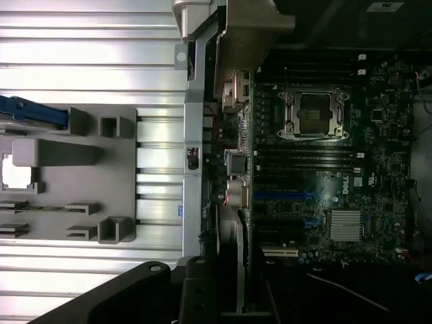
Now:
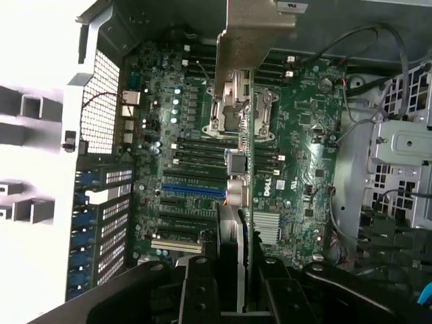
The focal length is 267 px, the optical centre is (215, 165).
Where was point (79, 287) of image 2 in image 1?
hidden
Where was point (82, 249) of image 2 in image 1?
hidden
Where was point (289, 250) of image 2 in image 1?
[372, 246]
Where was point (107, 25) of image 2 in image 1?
[210, 40]
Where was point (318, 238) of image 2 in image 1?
[402, 231]
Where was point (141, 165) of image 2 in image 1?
[218, 174]
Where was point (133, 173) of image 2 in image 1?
[211, 183]
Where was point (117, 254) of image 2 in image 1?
hidden
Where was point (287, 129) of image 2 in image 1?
[361, 126]
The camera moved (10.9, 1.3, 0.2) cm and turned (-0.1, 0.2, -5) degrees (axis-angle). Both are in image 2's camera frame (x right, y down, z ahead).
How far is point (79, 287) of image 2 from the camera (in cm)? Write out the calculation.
In image 1: hidden, so can't triangulate
Depth by eye ≈ 27.6 cm
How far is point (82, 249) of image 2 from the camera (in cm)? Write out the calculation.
In image 1: hidden, so can't triangulate
Depth by eye ≈ 27.5 cm
